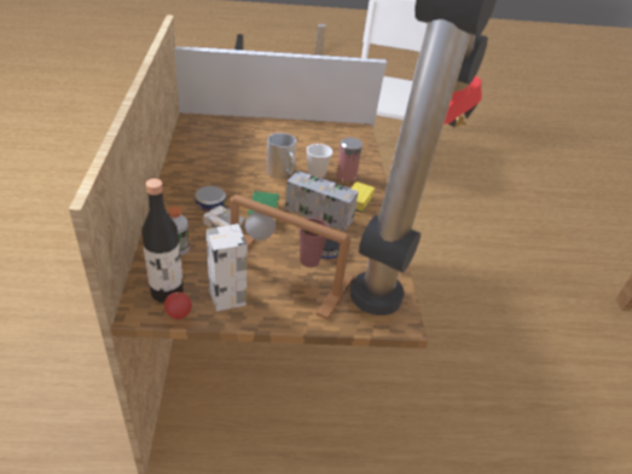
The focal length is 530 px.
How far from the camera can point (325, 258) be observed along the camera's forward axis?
1.36 m

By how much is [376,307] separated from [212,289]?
0.38 m

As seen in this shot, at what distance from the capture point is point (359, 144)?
63.00 inches

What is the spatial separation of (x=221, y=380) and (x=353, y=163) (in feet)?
2.87

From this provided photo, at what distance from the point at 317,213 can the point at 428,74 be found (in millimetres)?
615

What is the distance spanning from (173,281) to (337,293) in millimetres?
380

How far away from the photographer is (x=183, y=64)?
1.81m

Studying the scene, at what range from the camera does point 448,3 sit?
84.5cm

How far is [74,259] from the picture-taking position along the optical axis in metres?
2.22

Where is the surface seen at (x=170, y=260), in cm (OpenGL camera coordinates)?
(-31.3, -5.1, -111.8)

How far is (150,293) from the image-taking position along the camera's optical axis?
1.21m

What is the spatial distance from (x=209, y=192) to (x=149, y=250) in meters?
0.42

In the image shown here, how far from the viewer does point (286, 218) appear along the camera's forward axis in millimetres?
1180

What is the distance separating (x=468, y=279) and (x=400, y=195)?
1.44 m

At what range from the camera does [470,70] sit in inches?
43.36

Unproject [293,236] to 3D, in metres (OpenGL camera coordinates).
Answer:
(-0.063, 0.001, -1.425)

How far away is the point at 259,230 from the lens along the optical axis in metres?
1.21

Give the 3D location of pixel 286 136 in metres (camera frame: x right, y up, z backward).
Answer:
(-0.091, 0.307, -1.634)
